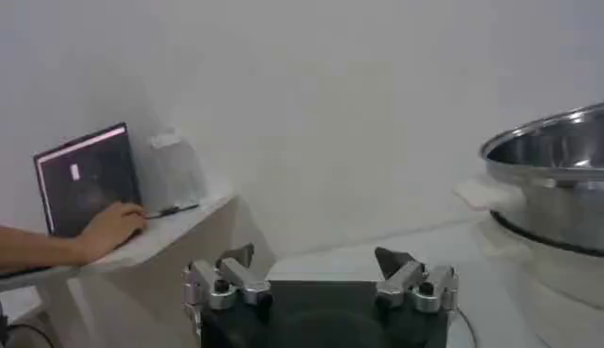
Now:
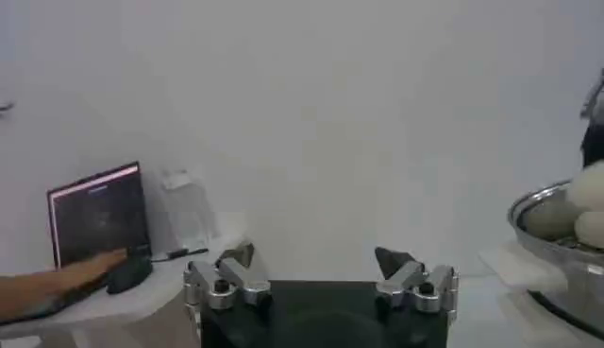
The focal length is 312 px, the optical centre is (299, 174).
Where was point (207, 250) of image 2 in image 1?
[197, 205]
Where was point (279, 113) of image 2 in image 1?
[265, 69]
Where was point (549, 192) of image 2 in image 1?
[520, 132]
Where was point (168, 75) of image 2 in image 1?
[149, 30]
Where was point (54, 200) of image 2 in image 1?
[41, 164]
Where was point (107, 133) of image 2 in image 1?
[90, 94]
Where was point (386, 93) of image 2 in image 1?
[371, 44]
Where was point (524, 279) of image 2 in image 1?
[489, 201]
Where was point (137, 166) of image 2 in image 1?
[123, 128]
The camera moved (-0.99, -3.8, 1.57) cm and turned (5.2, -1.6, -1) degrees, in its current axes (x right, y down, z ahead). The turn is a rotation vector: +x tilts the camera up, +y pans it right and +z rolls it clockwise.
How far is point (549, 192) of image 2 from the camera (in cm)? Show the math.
Same point in image 1: (520, 132)
Lens distortion: small
Without the rotation = (520, 132) rotated by (-5.2, 1.6, 1) degrees = (532, 164)
Disparity in y = 164 - 192 = -28 px
Pixels from centre = 164 - 174 = -10 px
Depth = (focal length * move down - pixels from centre * move ahead) / disparity = (312 * (-3.8) - (-10) * 1.57) / (-28) = (-1185.6 - (-15.7)) / (-28) = -1169.9 / (-28) = 41.8 cm
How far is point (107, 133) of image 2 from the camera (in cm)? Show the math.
Same point in image 1: (90, 94)
Lens distortion: small
Without the rotation = (90, 94) rotated by (-5.2, 1.6, 1) degrees = (107, 121)
Disparity in y = 121 - 133 = -12 px
Pixels from centre = 121 - 174 = -53 px
Depth = (focal length * move down - pixels from centre * move ahead) / disparity = (312 * (-3.8) - (-53) * 1.57) / (-12) = (-1185.6 - (-83.21)) / (-12) = -1102.39 / (-12) = 91.9 cm
